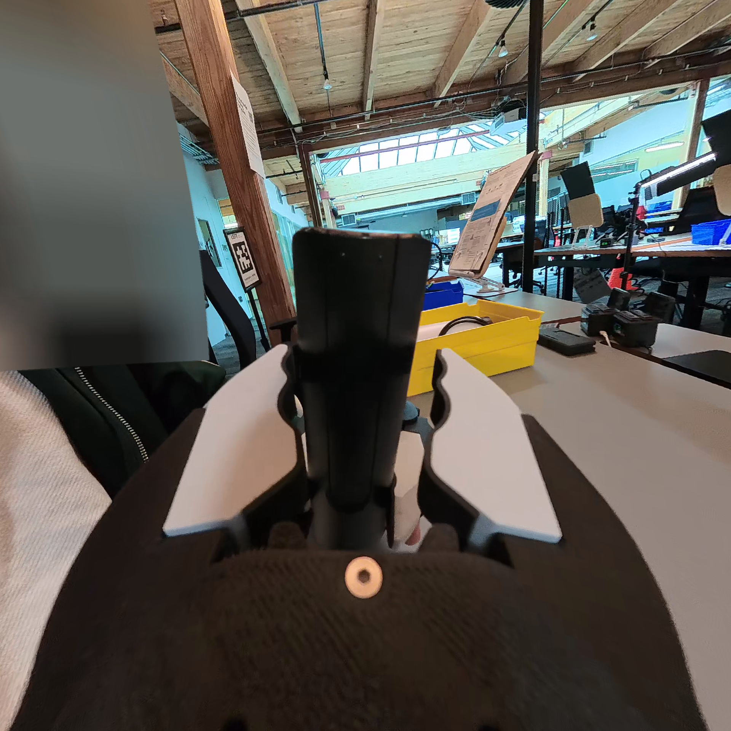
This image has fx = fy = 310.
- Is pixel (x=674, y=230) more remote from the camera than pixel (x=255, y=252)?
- yep
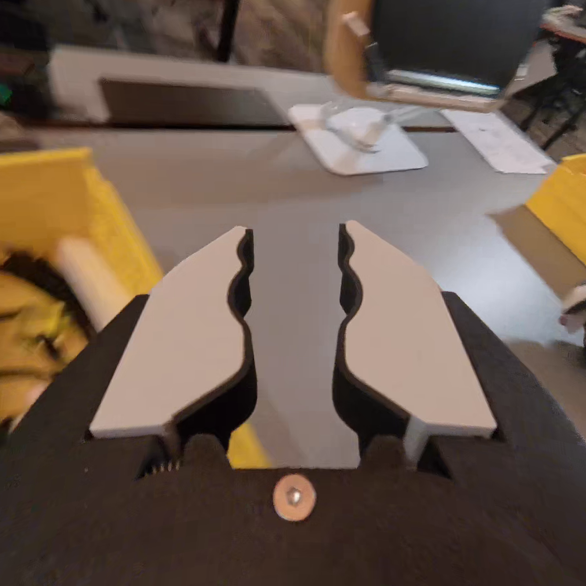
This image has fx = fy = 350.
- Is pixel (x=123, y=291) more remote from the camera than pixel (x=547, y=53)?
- nope
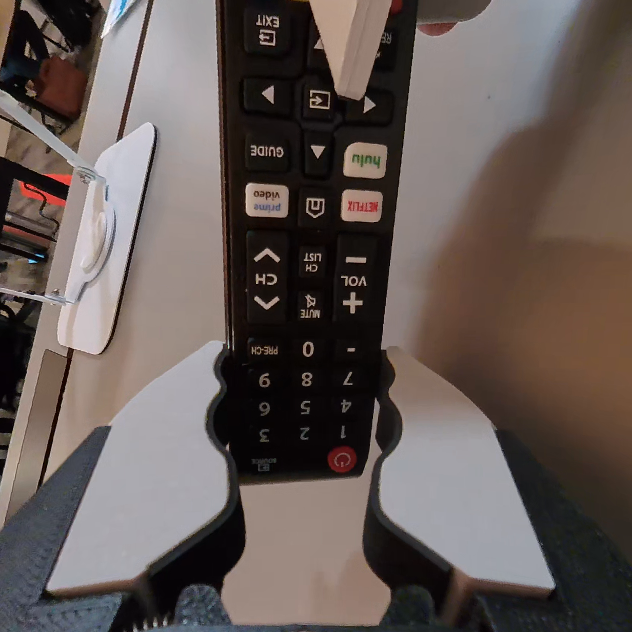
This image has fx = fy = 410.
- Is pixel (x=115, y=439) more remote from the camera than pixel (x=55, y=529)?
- yep
